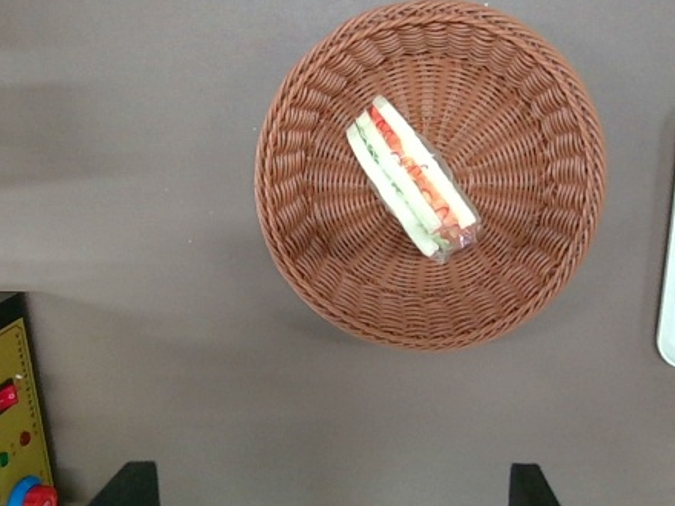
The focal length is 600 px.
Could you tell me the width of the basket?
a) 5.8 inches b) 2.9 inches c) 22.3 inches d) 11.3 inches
d) 11.3 inches
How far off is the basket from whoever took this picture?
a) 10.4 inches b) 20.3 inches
b) 20.3 inches
